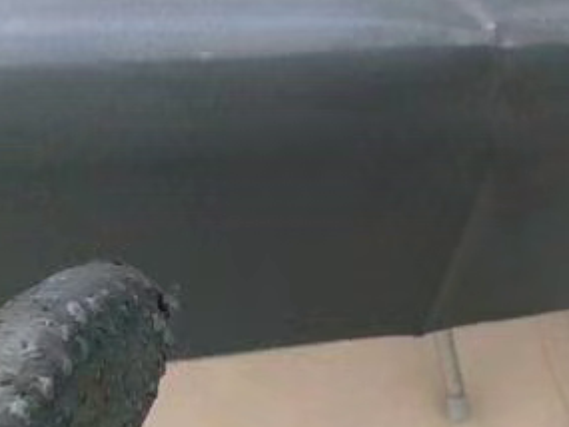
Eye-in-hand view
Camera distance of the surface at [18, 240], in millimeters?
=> Its depth is about 235 mm.
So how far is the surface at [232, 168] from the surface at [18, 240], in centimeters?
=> Around 6.3 cm.
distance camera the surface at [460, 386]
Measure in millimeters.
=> 894 mm or so.
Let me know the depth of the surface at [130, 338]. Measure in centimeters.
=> It's roughly 9.0 cm from the lens.
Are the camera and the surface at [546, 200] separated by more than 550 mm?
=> no
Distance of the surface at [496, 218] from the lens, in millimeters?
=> Looks like 266 mm.
